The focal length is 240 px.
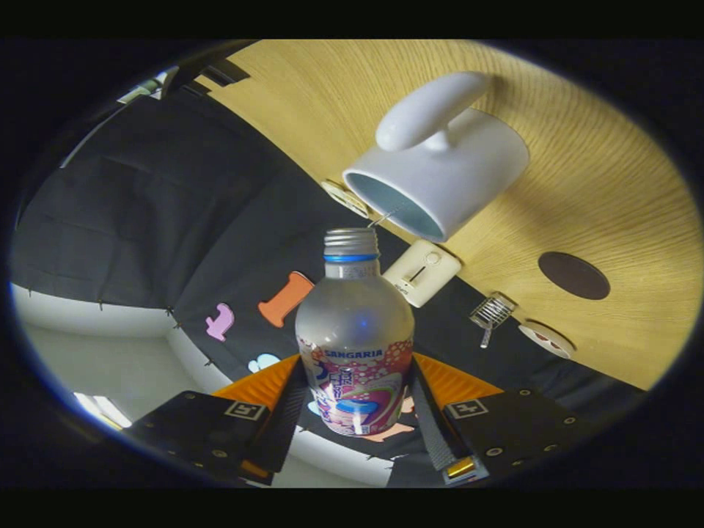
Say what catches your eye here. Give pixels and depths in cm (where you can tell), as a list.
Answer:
- round white dish (545,339)
- white mug (443,164)
- small wire strainer (492,312)
- pale round disc (345,197)
- dark round coaster (574,275)
- frosted bottle (355,330): 9.9 cm

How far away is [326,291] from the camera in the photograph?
0.111 metres

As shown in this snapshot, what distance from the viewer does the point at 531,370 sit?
69.1 cm

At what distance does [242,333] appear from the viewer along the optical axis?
3.233 feet

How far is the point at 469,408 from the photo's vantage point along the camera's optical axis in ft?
0.208

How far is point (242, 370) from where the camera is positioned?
3.242 ft

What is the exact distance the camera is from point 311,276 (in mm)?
913

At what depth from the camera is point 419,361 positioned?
11.9cm

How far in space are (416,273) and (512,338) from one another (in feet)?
2.028

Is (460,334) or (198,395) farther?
(460,334)

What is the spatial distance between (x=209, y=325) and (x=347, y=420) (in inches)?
47.13

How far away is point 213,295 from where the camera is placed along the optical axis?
3.324ft

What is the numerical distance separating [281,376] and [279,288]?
87.9 cm

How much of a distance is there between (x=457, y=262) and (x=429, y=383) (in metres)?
0.417

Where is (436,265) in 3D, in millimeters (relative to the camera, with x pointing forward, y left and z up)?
(478, -176, -1)

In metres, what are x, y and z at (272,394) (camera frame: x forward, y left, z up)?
(0.088, 0.035, -0.066)

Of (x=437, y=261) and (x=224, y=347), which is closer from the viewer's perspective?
(x=437, y=261)
